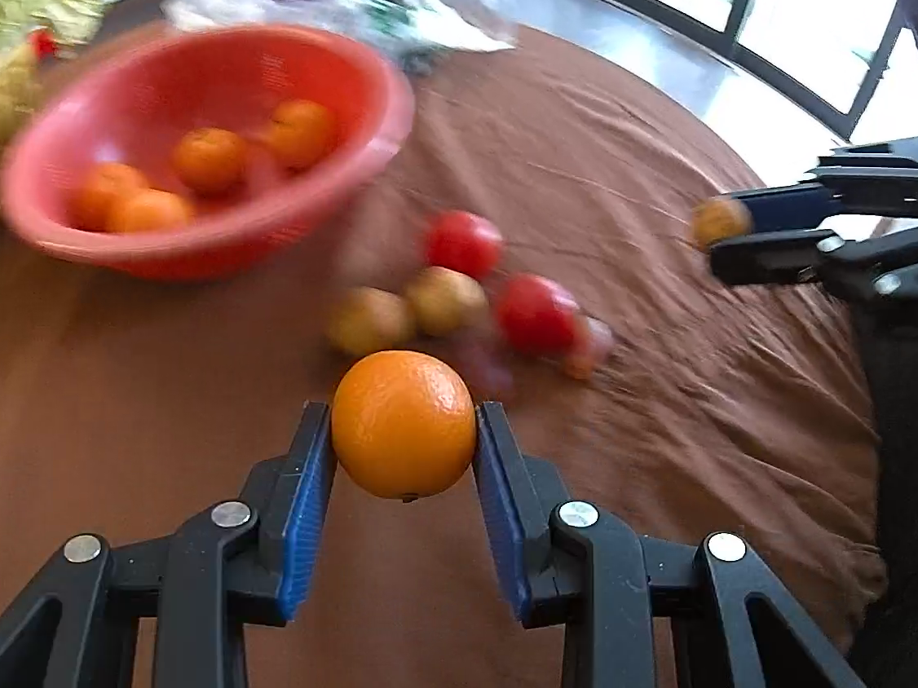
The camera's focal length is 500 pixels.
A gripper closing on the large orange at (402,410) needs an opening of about 0.031 metres.
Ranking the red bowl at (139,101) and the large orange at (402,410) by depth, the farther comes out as the red bowl.
